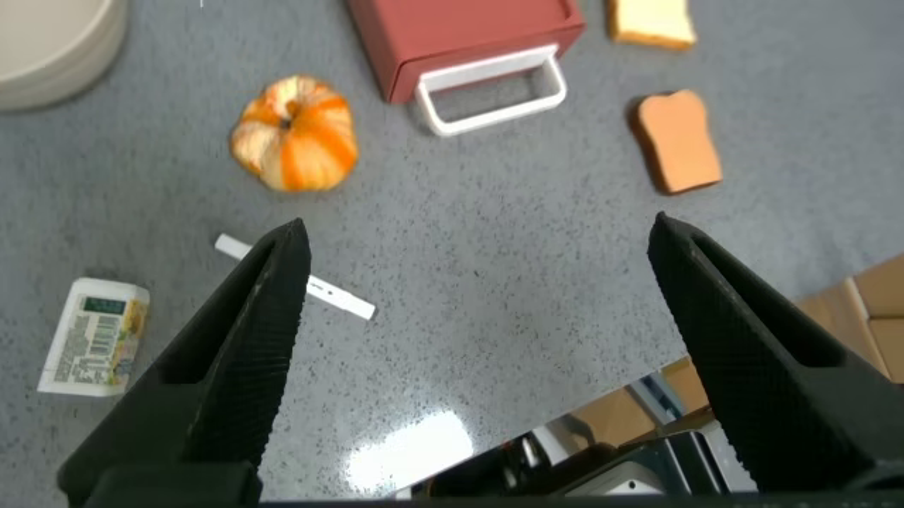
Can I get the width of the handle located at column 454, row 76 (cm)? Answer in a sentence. The handle located at column 454, row 76 measures 6.1 cm across.
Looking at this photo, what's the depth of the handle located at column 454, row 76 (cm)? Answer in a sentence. The handle located at column 454, row 76 lies at roughly 42.3 cm from the camera.
